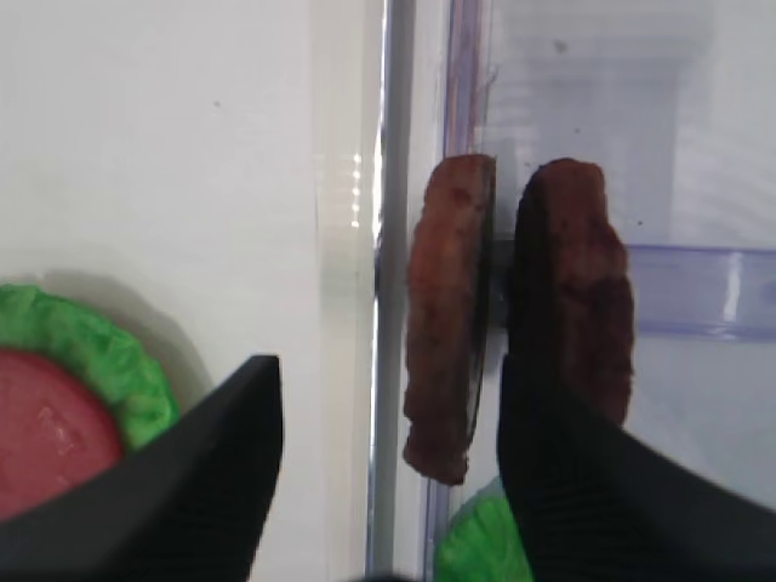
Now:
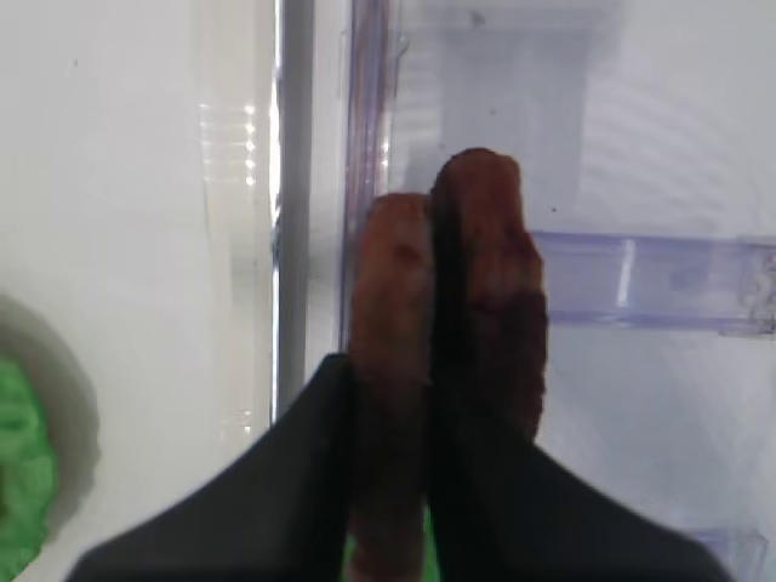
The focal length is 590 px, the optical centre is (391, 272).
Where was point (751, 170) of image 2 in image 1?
out of view
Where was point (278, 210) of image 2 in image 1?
[379, 229]
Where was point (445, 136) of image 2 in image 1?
[535, 154]
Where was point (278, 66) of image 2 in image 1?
[380, 99]
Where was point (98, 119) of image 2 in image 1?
[229, 152]
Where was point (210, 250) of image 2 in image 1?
[318, 264]
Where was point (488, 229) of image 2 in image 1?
[574, 223]
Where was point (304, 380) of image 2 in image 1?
[401, 387]
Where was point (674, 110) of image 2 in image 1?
[764, 124]
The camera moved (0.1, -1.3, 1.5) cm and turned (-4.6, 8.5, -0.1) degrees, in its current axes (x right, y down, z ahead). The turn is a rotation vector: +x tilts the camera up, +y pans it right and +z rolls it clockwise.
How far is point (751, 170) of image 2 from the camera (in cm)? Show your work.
In image 1: out of view, so can't triangulate
Estimated depth ≈ 20.8 cm
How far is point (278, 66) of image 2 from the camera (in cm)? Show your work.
In image 1: (380, 99)
Lens distortion: small
Corrected for the turn = (380, 99) rotated by (4.6, -8.5, 0.1) degrees = (290, 43)
Parallax in y = 43 − 66 = -23 px
Pixels from centre = 43 − 272 = -229 px
Depth = (focal length × move down − pixels from centre × move ahead) ÷ parallax = (590 × (-1.3) − (-229) × 1.5) ÷ (-23) = (-767 − (-343.5)) ÷ (-23) = -423.5 ÷ (-23) = 18.4 cm
